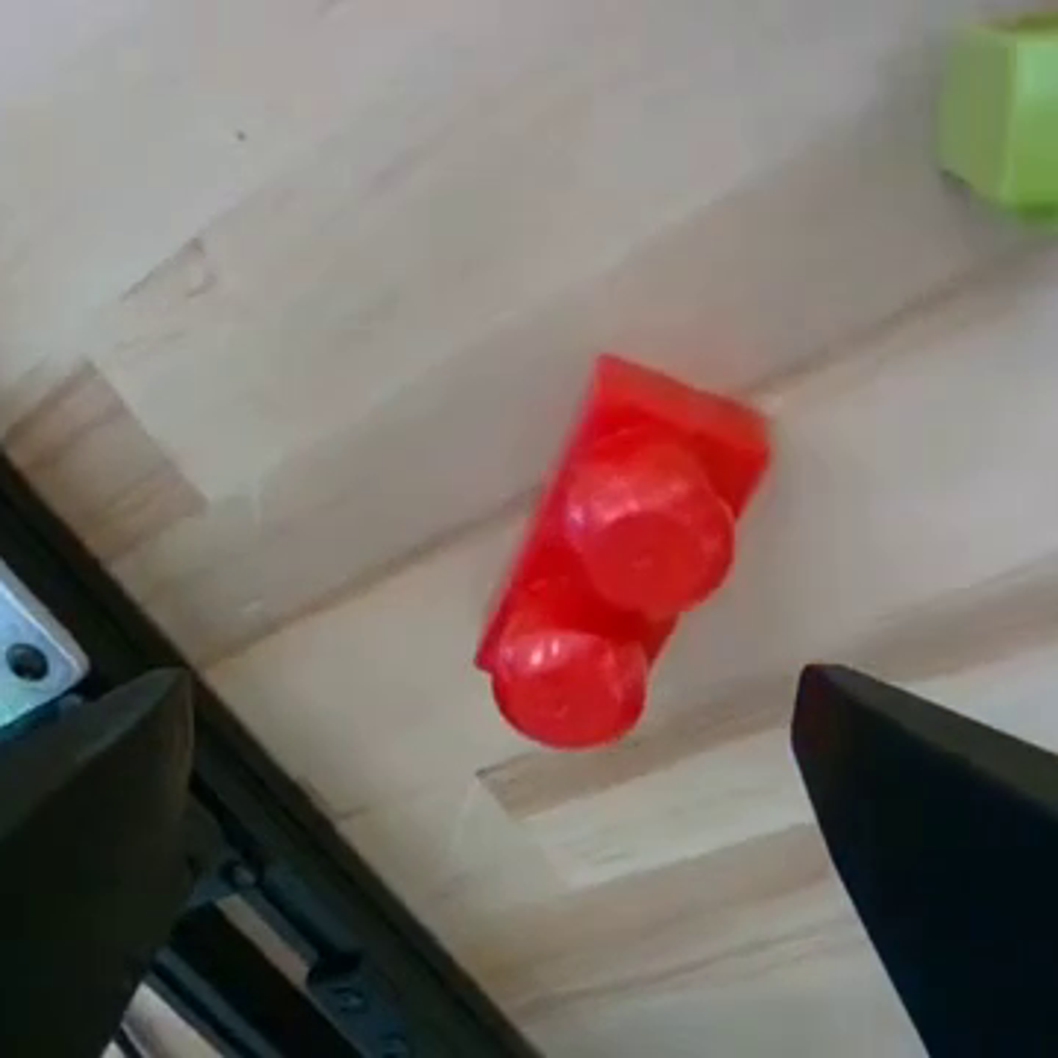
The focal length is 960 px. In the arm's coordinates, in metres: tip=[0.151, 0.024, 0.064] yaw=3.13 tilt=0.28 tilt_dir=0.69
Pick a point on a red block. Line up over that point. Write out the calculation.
Red block: pixel (624, 559)
Going straight down, the gripper lands at: (552, 473)
Gap right in the image ≈ 0.013 m
Gap up in the image ≈ -0.005 m
Image right, in the arm's axes = (cos(yaw), sin(yaw)) = (cos(3.13), sin(3.13)) = (-1.000, 0.012)
Image up, in the arm's axes = (-sin(yaw), cos(yaw)) = (-0.012, -1.000)
Move = gap right × image right + gap up × image up = 0.013 × (-1.000, 0.012) + (-0.005) × (-0.012, -1.000) = (-0.013, 0.005) m
Target = tip + move = (0.151, 0.024) + (-0.013, 0.005) = (0.138, 0.029) m
Length of the move = √((-0.013)² + 0.005²) = 0.014 m
Already lined up (within 0.02 m)? 0.014 < 0.02, so yes
